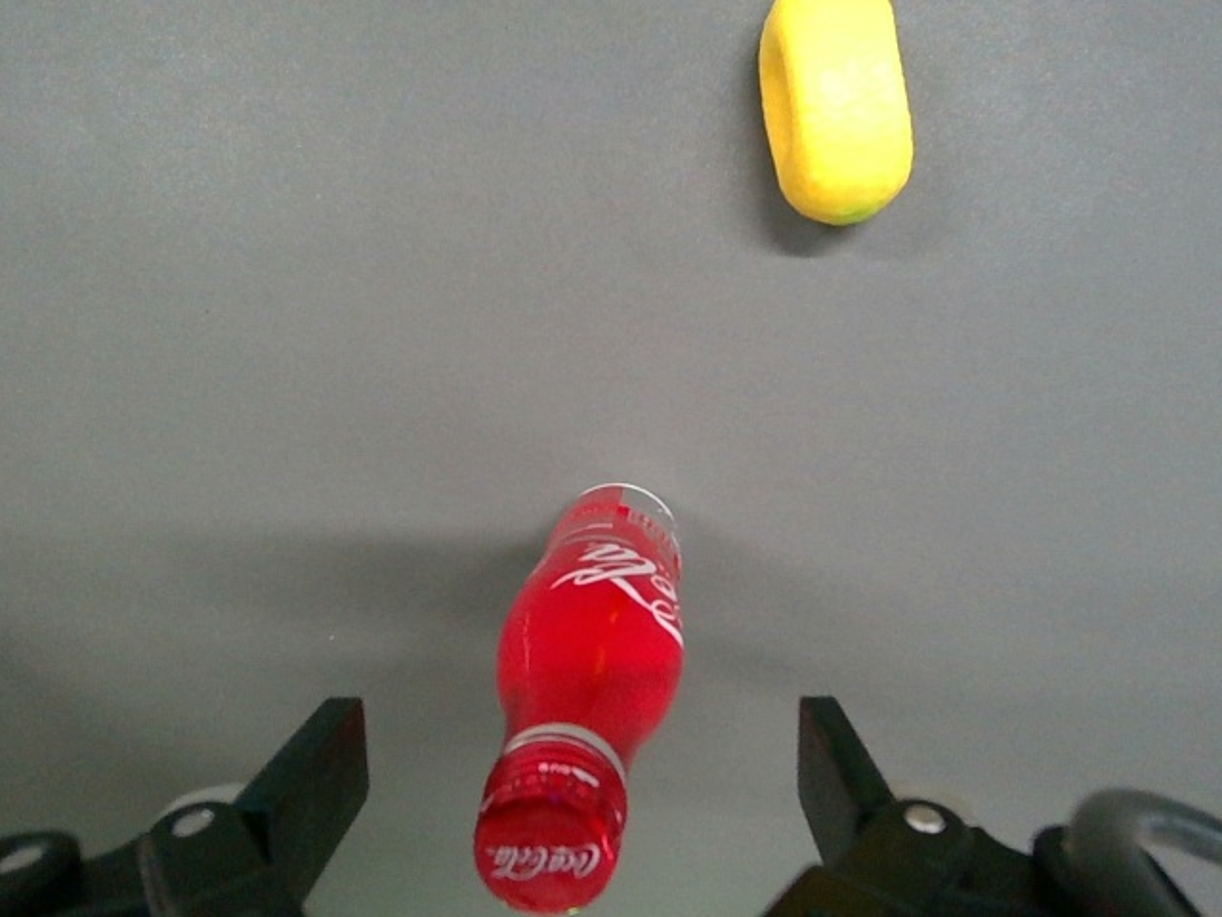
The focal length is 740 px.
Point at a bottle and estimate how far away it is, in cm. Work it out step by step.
Pixel: (592, 639)
Opposite edges: (498, 685), (664, 712)
Apparent span = √((664 − 498)² + (712 − 685)²) = 168 px
Physical span ≈ 3.9 cm
Depth = focal length × physical span ÷ apparent span = 740 × 3.9 ÷ 168 = 17.2 cm
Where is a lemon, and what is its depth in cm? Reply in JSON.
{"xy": [837, 123], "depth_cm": 24.2}
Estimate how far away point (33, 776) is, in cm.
34.7
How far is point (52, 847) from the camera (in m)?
0.092
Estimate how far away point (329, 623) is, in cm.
32.7
